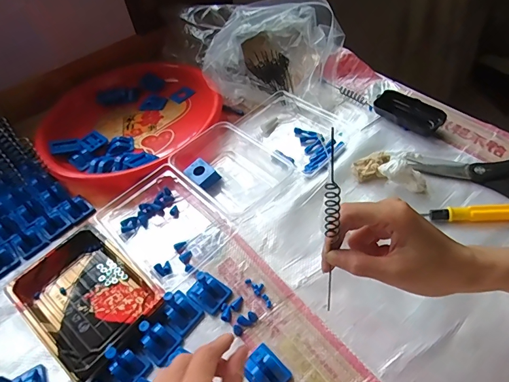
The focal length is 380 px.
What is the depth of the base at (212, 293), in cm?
42.9
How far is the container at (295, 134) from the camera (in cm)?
60.6
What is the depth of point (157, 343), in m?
0.368
